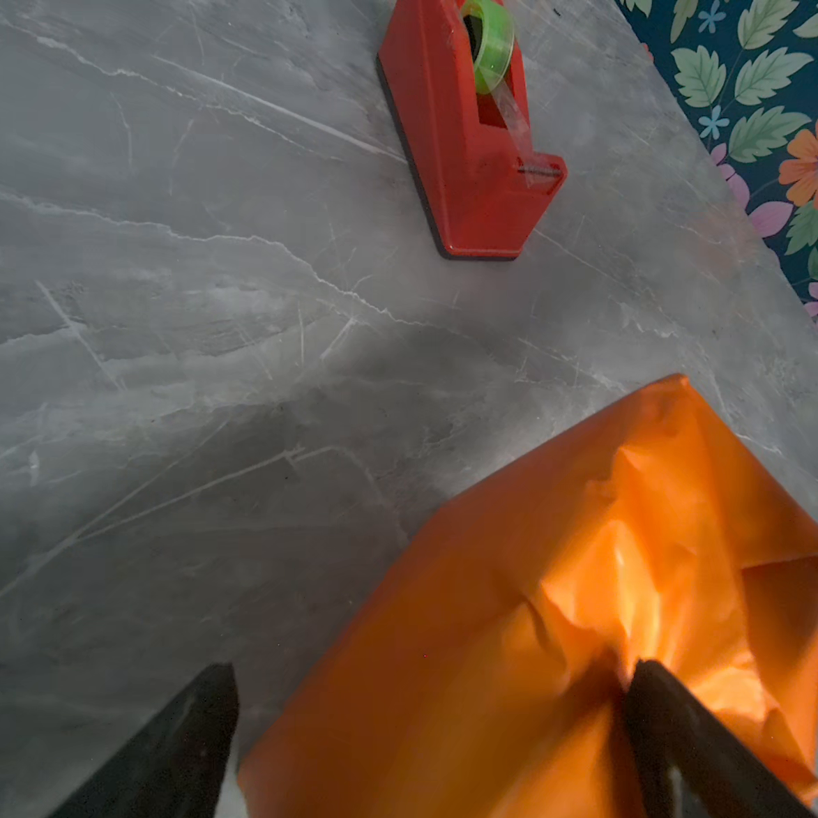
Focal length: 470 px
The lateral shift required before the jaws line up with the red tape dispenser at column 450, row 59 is 5 millimetres to the right.
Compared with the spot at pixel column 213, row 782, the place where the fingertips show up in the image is higher.
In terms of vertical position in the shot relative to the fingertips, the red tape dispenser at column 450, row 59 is further up.
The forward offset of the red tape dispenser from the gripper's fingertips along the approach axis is 225 millimetres.
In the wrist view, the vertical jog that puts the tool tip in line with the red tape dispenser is 133 millimetres up.
